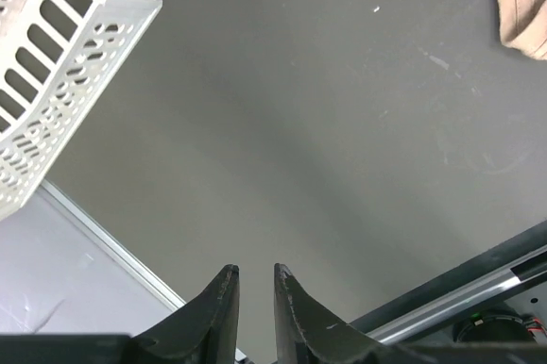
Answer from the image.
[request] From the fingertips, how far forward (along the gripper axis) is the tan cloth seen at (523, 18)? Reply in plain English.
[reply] Counting only the direction the gripper points, the tan cloth seen at (523, 18) is ahead of the jaw tips by 18.5 cm.
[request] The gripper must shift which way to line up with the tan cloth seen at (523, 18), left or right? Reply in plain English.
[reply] Aligning the TCP with the tan cloth seen at (523, 18) requires a shift to the right.
